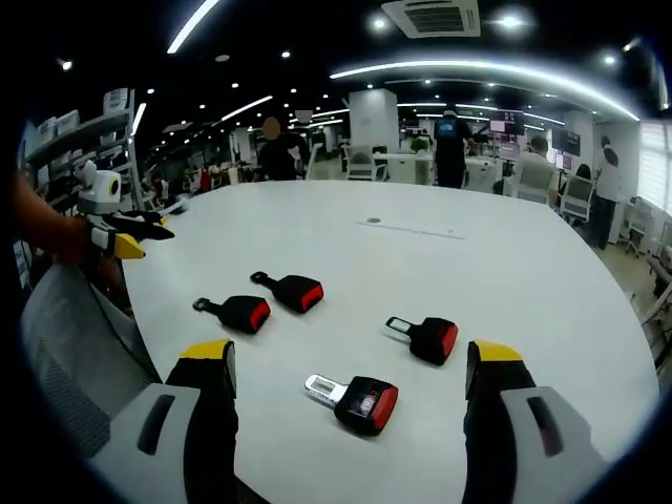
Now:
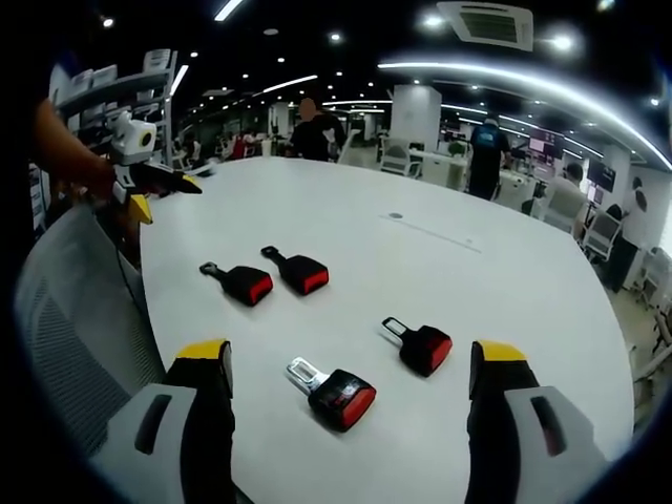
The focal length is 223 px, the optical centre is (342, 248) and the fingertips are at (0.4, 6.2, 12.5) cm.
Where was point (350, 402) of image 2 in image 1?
[376, 405]
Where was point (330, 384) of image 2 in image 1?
[353, 392]
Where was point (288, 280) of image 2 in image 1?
[284, 302]
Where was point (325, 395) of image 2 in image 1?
[352, 404]
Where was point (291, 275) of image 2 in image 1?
[286, 296]
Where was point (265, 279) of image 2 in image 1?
[261, 305]
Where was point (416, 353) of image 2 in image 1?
[426, 345]
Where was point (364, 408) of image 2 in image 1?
[391, 408]
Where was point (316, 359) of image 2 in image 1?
[331, 372]
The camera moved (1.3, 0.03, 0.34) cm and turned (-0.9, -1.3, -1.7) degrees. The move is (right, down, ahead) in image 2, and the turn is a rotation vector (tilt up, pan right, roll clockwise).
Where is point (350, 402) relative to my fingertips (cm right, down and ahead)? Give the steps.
In image 1: (376, 405)
Lens distortion: too large to triangulate
Depth by eye ≈ 15.6 cm
Right of the camera ≈ 0.7 cm
Down from the camera ≈ 13.1 cm
From the fingertips = (right, down, depth) − fingertips = (0.7, 13.1, 15.6) − (0.4, 6.2, 12.5) = (0.3, 6.9, 3.1) cm
Would closing now pinch that exact spot? no
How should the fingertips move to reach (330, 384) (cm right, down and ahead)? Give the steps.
In image 1: (353, 392)
Lens distortion: too large to triangulate
Depth by eye ≈ 17.3 cm
Right of the camera ≈ -1.1 cm
Down from the camera ≈ 12.2 cm
From the fingertips = (right, down, depth) − fingertips = (-1.1, 12.2, 17.3) − (0.4, 6.2, 12.5) = (-1.5, 6.0, 4.8) cm
Would closing now pinch that exact spot? no
